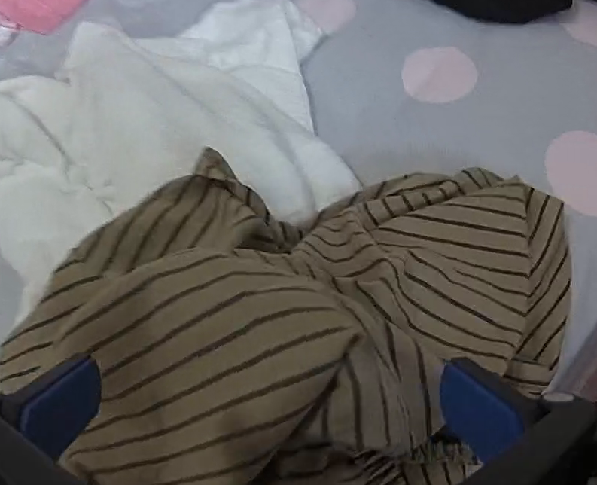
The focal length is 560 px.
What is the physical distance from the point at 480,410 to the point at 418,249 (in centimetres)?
19.9

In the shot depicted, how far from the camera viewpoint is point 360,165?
0.412 m

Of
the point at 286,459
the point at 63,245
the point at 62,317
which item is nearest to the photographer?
the point at 286,459

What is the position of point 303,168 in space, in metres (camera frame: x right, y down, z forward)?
(0.003, -0.049, 0.376)

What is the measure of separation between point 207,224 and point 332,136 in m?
0.180

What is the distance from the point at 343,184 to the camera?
375 mm

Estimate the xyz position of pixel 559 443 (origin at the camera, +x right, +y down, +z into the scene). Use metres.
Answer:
(0.040, 0.030, 0.075)

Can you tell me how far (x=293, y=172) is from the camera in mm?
365

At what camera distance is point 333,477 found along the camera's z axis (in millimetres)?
216

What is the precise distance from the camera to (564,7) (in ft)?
1.461

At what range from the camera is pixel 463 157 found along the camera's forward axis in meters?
0.399

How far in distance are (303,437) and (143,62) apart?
1.227ft

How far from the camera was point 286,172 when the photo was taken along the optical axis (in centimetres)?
36.5

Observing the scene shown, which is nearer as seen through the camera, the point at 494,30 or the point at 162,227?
the point at 162,227

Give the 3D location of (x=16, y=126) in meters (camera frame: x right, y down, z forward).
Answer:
(-0.251, -0.103, 0.453)

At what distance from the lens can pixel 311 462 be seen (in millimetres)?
211

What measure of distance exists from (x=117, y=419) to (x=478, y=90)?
36.7 centimetres

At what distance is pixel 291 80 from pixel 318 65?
0.132 feet

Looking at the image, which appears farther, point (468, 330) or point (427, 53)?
point (427, 53)

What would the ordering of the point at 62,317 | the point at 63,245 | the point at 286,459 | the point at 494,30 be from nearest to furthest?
the point at 286,459 → the point at 62,317 → the point at 63,245 → the point at 494,30

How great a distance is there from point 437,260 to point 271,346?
0.144 meters

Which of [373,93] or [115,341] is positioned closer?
[115,341]

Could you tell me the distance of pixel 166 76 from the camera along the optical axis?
0.443 metres
